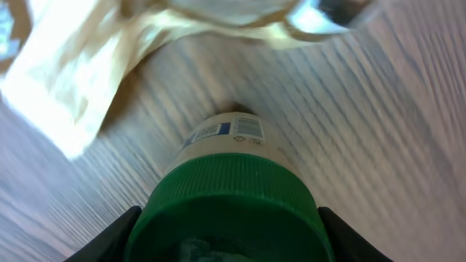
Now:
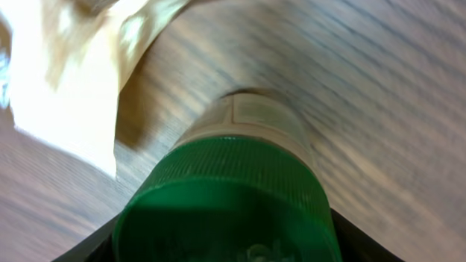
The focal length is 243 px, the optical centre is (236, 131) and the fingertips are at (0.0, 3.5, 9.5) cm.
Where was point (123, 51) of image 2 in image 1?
[136, 50]
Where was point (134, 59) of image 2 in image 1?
[139, 58]
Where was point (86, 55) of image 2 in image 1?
[104, 46]
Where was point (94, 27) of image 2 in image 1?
[122, 25]
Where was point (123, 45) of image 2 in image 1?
[138, 44]
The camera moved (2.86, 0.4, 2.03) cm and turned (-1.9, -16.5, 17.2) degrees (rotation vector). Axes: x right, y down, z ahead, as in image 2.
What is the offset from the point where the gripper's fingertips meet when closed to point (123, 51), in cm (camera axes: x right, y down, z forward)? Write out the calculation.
Same point in image 1: (136, 50)
Lens distortion: small
Corrected for the turn = (136, 50) rotated by (1.9, 16.5, -17.2) degrees = (191, 69)
Disparity in x = 191 - 123 = 68 px
Pixels from centre = 191 - 236 = -45 px
Depth = (focal length · move right - pixels from centre · move ahead) / disparity = (243 · 2.86 - (-45) · 2.03) / 68 = (694.98 - (-91.35)) / 68 = 786.33 / 68 = 11.6 cm
Right of the camera = (x - centre x) · depth / focal length = (123 - 236) · 11.6 / 243 = -5.4 cm
Down from the camera = (y - centre y) · depth / focal length = (51 - 131) · 11.6 / 243 = -3.8 cm
Offset = (right, down, depth) - fingertips = (-5.4, -3.8, 11.6) - (0.0, 3.5, 9.5) = (-5.4, -7.3, 2.1) cm
Between the fingers? no
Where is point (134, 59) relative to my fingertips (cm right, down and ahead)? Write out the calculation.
Same point in image 1: (139, 58)
Lens distortion: small
Corrected for the turn = (139, 58) rotated by (1.9, 16.5, -17.2) degrees = (195, 75)
Disparity in x = 195 - 134 = 61 px
Pixels from centre = 195 - 236 = -41 px
Depth = (focal length · move right - pixels from centre · move ahead) / disparity = (243 · 2.86 - (-41) · 2.03) / 61 = (694.98 - (-83.23)) / 61 = 778.21 / 61 = 12.8 cm
Right of the camera = (x - centre x) · depth / focal length = (134 - 236) · 12.8 / 243 = -5.4 cm
Down from the camera = (y - centre y) · depth / focal length = (59 - 131) · 12.8 / 243 = -3.8 cm
Offset = (right, down, depth) - fingertips = (-5.4, -3.8, 12.8) - (0.0, 3.5, 9.5) = (-5.4, -7.3, 3.3) cm
Between the fingers? no
